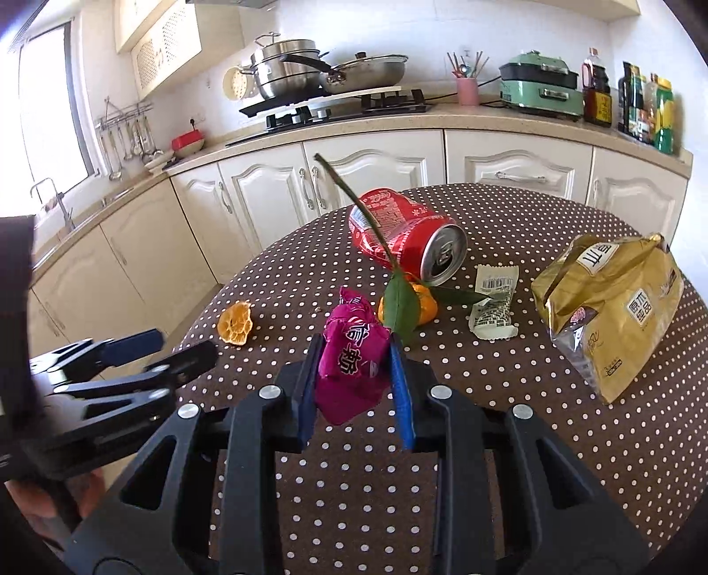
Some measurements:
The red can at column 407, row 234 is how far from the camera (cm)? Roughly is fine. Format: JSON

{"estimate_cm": 19}

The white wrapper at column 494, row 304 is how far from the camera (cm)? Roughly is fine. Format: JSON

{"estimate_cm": 18}

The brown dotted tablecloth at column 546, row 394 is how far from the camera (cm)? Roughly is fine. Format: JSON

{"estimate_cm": 12}

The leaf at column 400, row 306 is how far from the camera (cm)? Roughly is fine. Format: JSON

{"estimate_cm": 17}

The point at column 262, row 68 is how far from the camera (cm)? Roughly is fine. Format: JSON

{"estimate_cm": 78}

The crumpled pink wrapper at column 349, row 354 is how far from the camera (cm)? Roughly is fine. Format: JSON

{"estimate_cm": 10}

